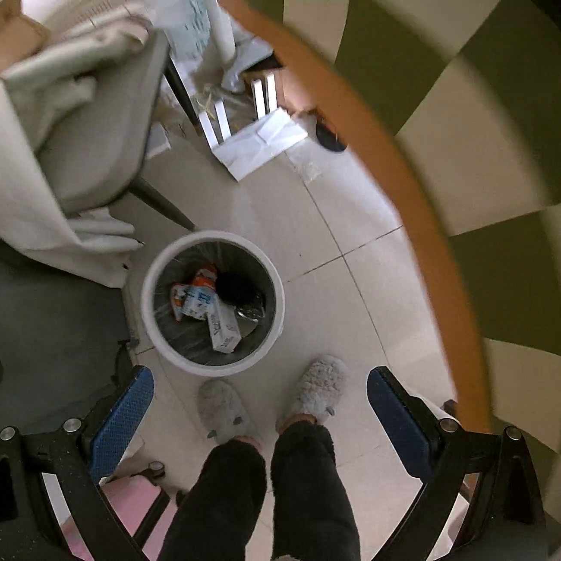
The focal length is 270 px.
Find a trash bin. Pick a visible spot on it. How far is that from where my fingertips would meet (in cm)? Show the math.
Where the fingertips would meet: at (261, 366), depth ≈ 12.9 cm
Trash bin: at (183, 343), depth ≈ 49.6 cm
Ahead = object depth - fingertip depth = 49.6 - 12.9 = 36.7 cm
Right of the fingertips ≈ -14.7 cm
Down from the fingertips ≈ 6.2 cm
Straight-line distance = sqrt(ahead^2 + right^2 + down^2) = sqrt(36.7^2 + (-14.7)^2 + 6.2^2) = 40.0 cm
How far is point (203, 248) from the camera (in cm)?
48.0
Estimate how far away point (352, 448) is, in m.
0.680
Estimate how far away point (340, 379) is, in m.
0.669
